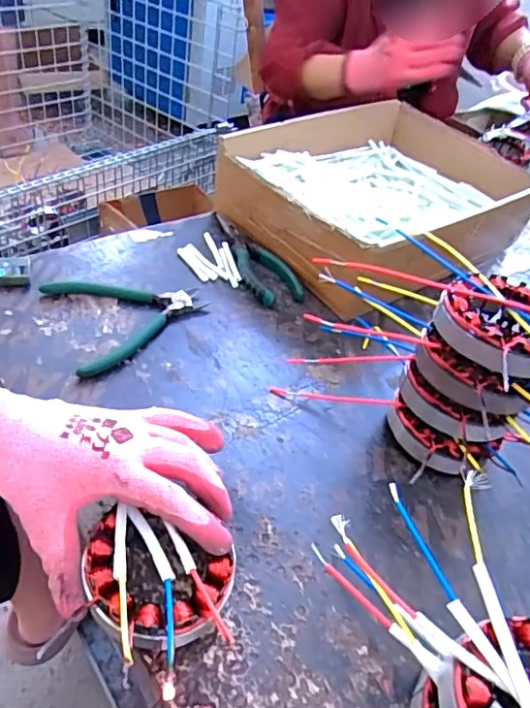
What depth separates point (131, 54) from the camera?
1.432 m

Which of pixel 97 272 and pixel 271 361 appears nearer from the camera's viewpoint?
pixel 271 361

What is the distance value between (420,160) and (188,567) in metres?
0.647

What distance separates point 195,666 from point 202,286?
13.44 inches

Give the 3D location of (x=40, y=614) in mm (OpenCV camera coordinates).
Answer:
(-264, 305, 625)

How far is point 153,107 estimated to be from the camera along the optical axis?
4.905 ft

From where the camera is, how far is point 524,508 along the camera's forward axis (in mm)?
428

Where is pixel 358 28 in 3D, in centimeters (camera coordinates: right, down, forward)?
(15.6, -55.3, 94.6)

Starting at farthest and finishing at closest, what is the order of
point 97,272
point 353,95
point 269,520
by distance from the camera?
point 353,95, point 97,272, point 269,520

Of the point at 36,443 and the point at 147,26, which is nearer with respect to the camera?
the point at 36,443

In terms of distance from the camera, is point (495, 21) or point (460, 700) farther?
point (495, 21)

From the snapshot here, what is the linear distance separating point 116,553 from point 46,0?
64.03 inches

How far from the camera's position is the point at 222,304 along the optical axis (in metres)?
0.538

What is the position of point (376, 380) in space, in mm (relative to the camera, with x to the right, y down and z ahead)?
(99, 24, 502)

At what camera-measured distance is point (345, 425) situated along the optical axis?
45.6cm

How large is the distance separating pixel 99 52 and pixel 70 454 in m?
1.617

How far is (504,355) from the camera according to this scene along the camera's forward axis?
34.5 cm

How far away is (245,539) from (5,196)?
886 millimetres

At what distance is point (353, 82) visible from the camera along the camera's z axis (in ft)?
2.739

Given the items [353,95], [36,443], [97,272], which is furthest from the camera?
[353,95]

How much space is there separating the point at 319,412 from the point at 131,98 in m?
1.448

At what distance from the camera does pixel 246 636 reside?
0.321 metres

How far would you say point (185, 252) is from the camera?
22.69 inches
